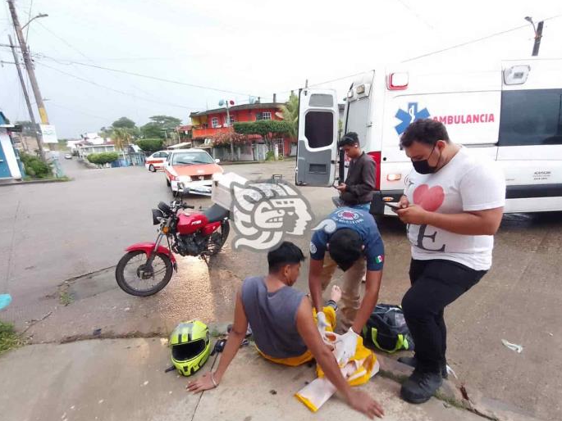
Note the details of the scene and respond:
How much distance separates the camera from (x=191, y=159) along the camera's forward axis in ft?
30.3

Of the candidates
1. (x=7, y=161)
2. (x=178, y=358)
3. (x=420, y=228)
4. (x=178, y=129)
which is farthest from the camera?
(x=178, y=129)

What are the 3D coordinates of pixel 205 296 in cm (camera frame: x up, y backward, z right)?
(-95, -311, -82)

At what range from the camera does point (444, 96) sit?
3.82m

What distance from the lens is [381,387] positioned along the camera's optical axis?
1.70 meters

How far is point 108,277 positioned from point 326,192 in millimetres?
6070

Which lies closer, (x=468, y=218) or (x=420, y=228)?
(x=468, y=218)

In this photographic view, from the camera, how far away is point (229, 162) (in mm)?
24744

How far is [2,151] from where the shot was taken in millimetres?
14449

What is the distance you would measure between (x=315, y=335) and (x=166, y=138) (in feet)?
148

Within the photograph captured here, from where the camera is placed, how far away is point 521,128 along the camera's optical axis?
3.85m

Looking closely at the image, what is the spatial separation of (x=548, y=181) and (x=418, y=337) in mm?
4026

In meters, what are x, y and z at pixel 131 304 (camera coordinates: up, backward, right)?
(-0.99, -3.00, -1.57)

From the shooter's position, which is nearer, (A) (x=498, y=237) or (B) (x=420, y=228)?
(B) (x=420, y=228)

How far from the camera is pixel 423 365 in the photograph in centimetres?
164

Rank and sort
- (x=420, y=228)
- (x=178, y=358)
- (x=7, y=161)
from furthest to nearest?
(x=7, y=161) → (x=178, y=358) → (x=420, y=228)

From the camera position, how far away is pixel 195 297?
10.2 ft

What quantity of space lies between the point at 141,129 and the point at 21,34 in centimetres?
4980

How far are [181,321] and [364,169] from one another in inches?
97.8

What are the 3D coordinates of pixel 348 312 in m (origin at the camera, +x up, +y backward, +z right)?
(-0.87, -2.40, 0.57)

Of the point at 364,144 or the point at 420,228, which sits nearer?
the point at 420,228

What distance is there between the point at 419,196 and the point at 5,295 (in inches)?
172

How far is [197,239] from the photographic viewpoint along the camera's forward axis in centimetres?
353
